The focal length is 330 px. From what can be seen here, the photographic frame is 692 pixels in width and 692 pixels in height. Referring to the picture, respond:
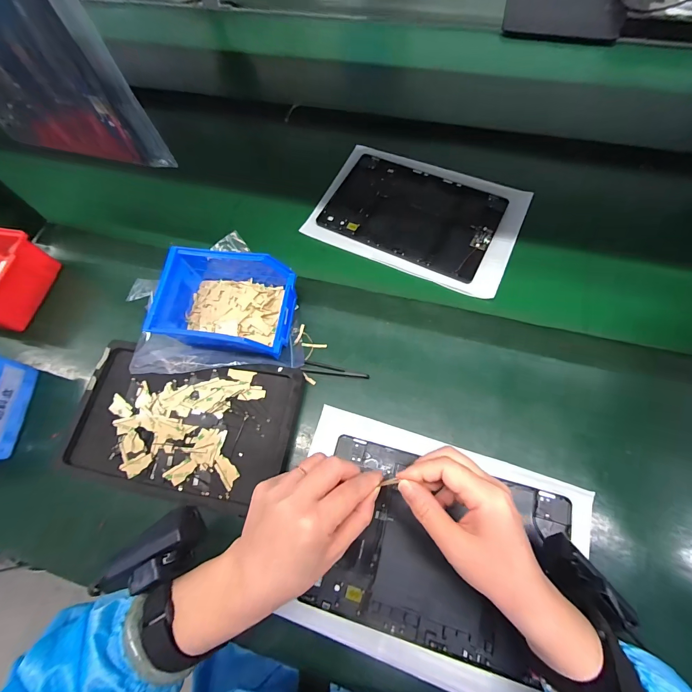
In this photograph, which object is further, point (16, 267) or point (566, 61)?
point (566, 61)

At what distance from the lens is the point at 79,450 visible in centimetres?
38.3

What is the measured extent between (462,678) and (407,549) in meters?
0.107

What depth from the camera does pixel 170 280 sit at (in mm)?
384

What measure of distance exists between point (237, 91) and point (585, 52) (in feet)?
2.765

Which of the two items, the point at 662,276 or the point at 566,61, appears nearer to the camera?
the point at 662,276

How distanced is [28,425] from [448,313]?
556mm

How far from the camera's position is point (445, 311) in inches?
16.42

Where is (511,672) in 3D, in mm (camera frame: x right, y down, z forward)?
(140, 275, 279)

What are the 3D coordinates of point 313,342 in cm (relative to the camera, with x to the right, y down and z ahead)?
(-4.1, -0.5, 40.8)

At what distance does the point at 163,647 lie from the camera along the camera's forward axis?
230mm

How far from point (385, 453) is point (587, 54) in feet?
2.953

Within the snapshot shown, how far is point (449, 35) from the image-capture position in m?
0.738

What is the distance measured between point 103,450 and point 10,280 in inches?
11.14

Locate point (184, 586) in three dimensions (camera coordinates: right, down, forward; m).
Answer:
(-0.123, 0.183, 0.251)

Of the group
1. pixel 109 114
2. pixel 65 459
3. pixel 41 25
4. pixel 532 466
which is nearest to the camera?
pixel 41 25

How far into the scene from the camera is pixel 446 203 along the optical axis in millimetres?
489

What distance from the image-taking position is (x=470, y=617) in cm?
29.8

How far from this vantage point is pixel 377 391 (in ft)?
1.249

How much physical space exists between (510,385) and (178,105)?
979mm

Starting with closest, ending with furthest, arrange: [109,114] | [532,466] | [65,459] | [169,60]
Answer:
1. [109,114]
2. [532,466]
3. [65,459]
4. [169,60]

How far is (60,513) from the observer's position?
0.368 meters

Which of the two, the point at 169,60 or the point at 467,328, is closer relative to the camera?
the point at 467,328
